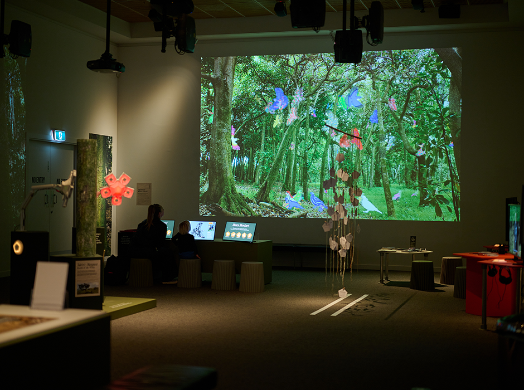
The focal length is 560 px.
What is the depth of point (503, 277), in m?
6.418
